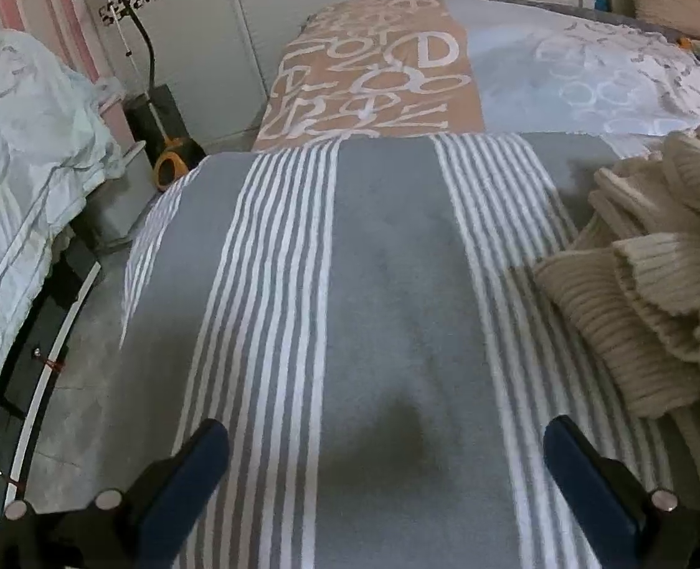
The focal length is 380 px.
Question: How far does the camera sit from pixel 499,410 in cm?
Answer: 16.3 cm.

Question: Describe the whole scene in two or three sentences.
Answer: A grey cloth with white stripes is spread over a bed, with a beige knitted garment heaped on its right side. Behind it is more bedding, part of it orange-brown with white lettering and part pale blue. On the left are rumpled pale fabric and a black and orange object on the floor, and two dark gripper fingers show at the bottom.

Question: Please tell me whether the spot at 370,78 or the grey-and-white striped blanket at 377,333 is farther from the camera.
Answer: The spot at 370,78.

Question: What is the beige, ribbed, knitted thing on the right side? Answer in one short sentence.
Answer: It looks like a folded or bunched-up knitted sweater.

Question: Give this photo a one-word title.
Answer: Bedroom

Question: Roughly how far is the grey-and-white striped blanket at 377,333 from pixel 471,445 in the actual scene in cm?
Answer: 7.9 cm.

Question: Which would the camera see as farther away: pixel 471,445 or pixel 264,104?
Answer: Pixel 264,104.

